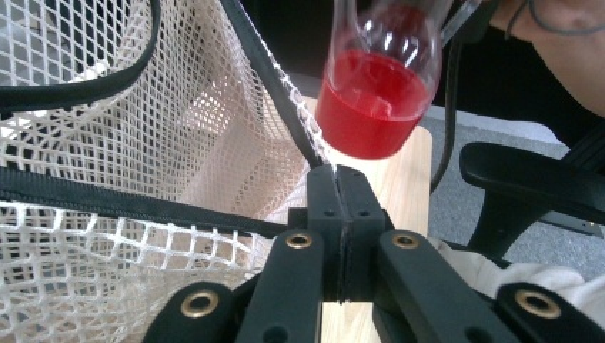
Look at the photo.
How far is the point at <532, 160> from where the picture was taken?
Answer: 18.0 inches.
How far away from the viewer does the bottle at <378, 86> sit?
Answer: 6.4 inches.
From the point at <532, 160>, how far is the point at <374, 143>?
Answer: 15.9 inches.
